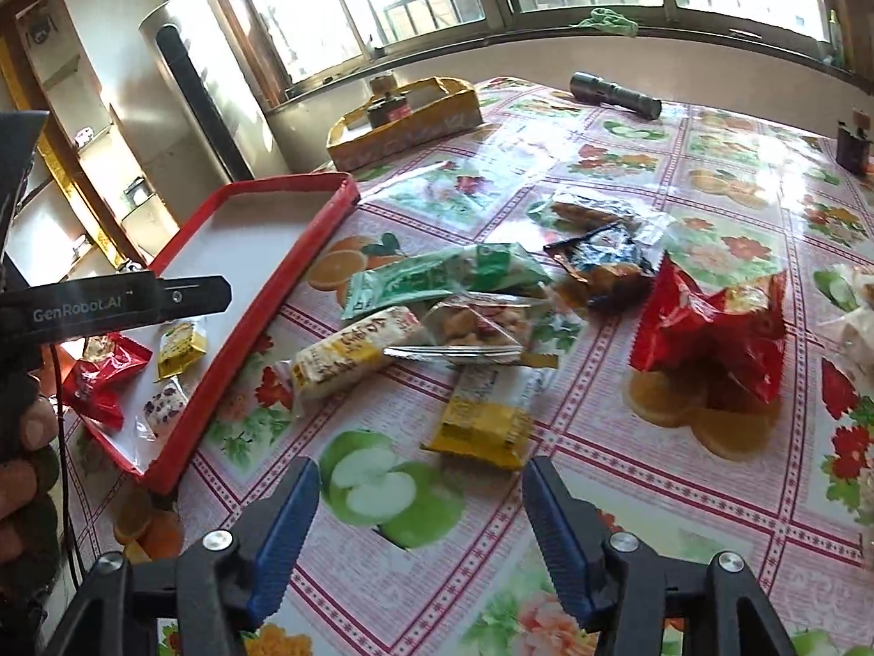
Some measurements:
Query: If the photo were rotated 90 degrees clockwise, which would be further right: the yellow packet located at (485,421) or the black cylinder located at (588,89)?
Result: the black cylinder
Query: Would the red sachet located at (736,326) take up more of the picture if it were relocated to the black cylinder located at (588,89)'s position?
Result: no
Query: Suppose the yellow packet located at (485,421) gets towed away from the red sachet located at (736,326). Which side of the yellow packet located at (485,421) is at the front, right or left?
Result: left
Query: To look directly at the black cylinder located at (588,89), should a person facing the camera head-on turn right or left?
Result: left
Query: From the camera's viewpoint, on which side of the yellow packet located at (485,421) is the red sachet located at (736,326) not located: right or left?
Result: left
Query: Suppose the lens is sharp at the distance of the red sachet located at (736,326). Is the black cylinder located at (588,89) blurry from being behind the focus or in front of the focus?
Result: behind the focus
